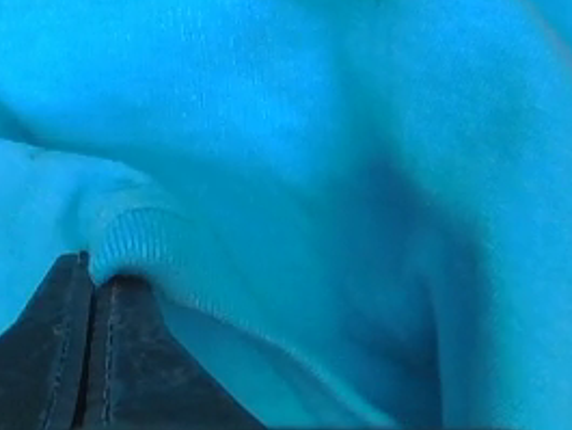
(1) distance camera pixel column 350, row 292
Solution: 16.7cm
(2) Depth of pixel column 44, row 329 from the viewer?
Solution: 10.2cm
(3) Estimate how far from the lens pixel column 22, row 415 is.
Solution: 7.7cm
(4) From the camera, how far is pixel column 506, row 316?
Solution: 13.4cm
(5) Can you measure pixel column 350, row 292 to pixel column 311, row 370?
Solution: 1.7cm
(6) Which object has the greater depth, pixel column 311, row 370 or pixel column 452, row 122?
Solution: pixel column 311, row 370
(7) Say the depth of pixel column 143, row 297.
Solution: 11.9cm
